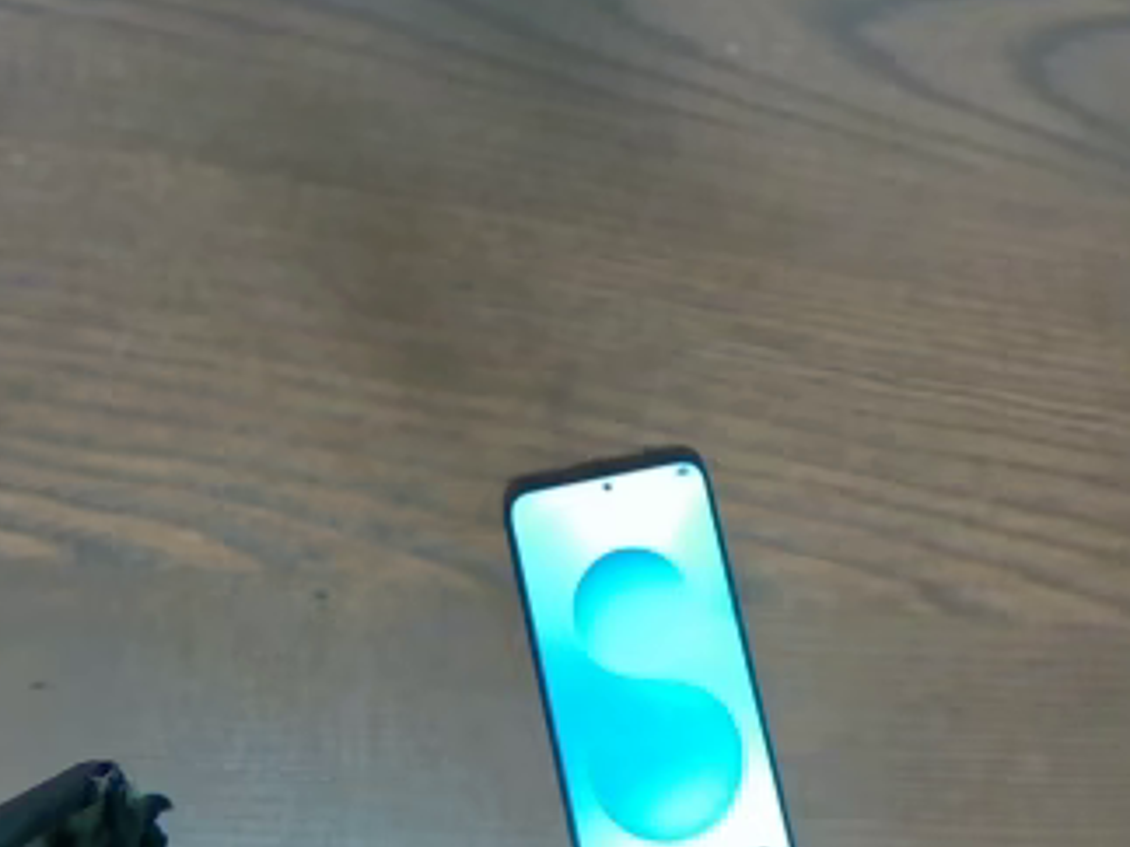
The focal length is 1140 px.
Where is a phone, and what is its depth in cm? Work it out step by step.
Pixel: (659, 740)
Edge pixels: (549, 716), (750, 669)
Size in pixels = √((750 - 549)² + (716 - 669)²) = 206 px
Actual size ≈ 7.3 cm
Distance from the camera = focal length · actual size / size in pixels = 1140 · 7.3 / 206 = 40.4 cm
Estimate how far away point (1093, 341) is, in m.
0.482
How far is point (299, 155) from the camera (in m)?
0.413
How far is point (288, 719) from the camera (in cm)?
37.3
